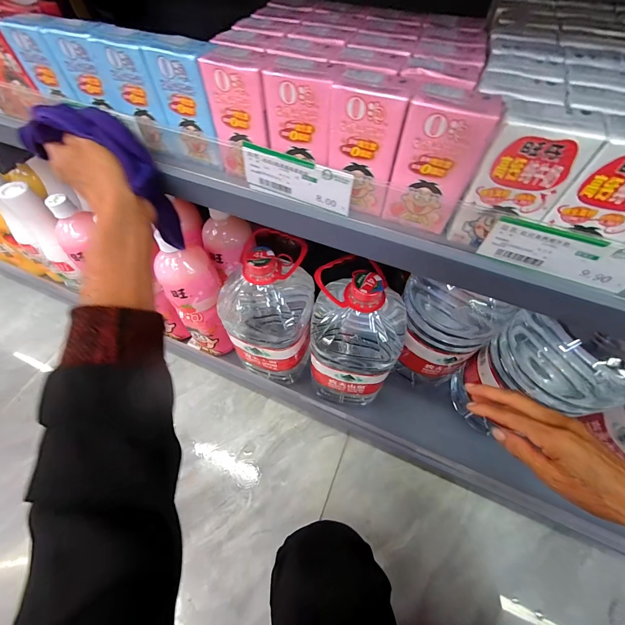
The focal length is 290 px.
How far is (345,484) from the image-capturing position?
0.621 meters

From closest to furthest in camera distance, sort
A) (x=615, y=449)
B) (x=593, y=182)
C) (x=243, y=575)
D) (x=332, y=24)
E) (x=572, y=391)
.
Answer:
(x=593, y=182) → (x=332, y=24) → (x=572, y=391) → (x=615, y=449) → (x=243, y=575)

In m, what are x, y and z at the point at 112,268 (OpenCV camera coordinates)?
(-0.169, -0.037, 0.247)

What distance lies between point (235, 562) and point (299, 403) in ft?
1.072

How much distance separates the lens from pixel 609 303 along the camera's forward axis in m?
0.206

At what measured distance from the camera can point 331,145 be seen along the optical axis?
0.704 ft

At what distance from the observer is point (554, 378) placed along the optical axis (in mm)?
375

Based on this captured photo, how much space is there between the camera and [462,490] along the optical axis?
62.5 cm

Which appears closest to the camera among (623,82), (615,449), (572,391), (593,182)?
(593,182)

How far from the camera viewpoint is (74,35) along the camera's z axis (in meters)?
0.233

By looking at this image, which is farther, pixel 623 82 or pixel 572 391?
pixel 572 391

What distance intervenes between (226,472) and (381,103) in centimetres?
70.1

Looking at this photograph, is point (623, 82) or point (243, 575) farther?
point (243, 575)

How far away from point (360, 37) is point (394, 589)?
78.9 centimetres

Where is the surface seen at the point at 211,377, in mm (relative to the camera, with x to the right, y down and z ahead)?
(-258, 166, 749)

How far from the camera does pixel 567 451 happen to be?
257 millimetres

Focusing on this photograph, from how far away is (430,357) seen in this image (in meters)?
0.479

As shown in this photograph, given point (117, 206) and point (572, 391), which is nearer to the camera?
point (117, 206)

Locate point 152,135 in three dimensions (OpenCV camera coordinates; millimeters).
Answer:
(-149, -166, 273)

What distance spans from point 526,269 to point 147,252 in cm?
31.6

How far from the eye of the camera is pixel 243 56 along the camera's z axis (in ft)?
0.687

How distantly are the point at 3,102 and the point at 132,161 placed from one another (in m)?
0.205

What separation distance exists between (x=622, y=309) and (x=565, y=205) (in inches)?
3.59
